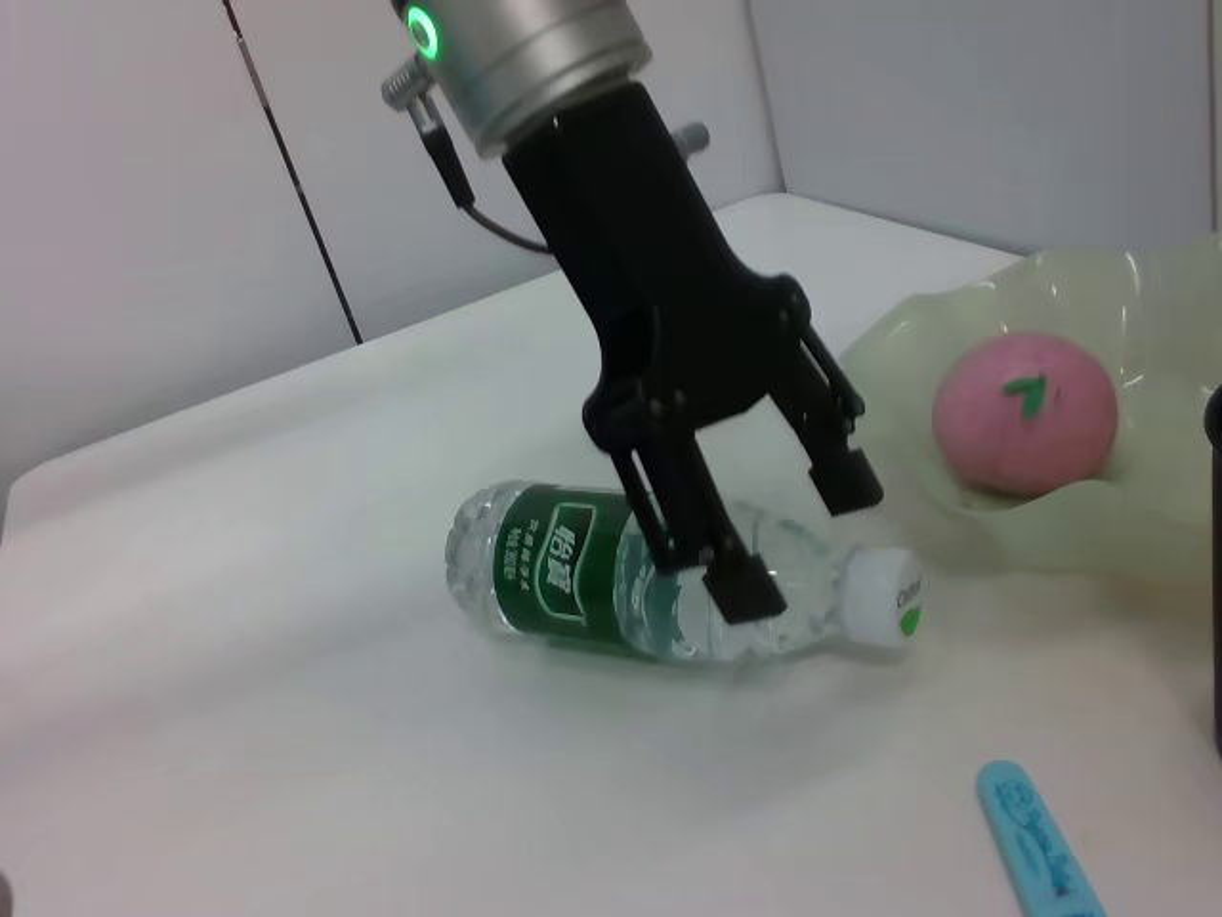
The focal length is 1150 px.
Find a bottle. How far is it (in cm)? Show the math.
Pixel: (545, 562)
Edge pixels: (447, 556), (920, 605)
Size in pixels = sqrt((920 - 447)^2 + (605 - 556)^2) = 476 px
Real size ≈ 17.7 cm
Distance from the camera = focal length * real size / size in pixels = 1150 * 17.7 / 476 = 42.8 cm
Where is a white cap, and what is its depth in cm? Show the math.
Pixel: (881, 577)
Edge pixels: (880, 646), (884, 551)
Size in pixels = sqrt((884 - 880)^2 + (646 - 551)^2) = 95 px
Real size ≈ 3.1 cm
Distance from the camera = focal length * real size / size in pixels = 1150 * 3.1 / 95 = 37.5 cm
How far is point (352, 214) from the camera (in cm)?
84.1
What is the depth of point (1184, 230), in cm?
56.2
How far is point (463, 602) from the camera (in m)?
0.448
